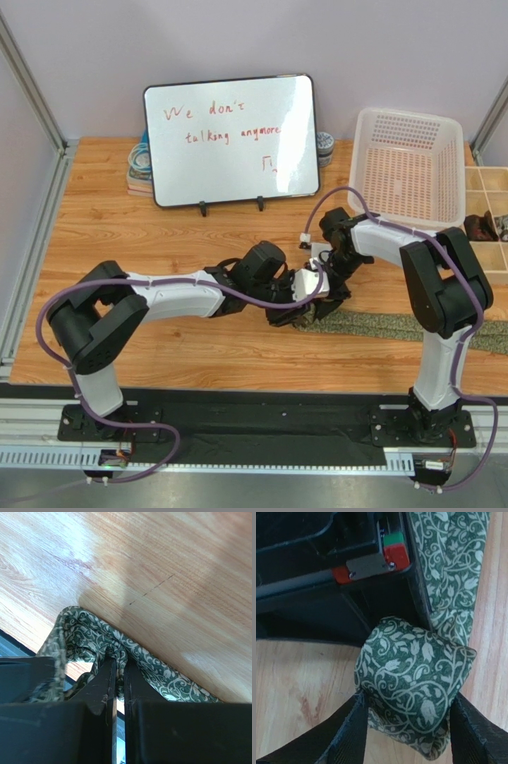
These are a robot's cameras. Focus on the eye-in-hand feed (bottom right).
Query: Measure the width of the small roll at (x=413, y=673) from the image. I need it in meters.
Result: 0.039 meters
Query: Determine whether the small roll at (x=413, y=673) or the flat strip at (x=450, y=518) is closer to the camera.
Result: the small roll
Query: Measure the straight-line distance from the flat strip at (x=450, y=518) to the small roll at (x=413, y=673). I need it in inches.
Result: 3.7 inches
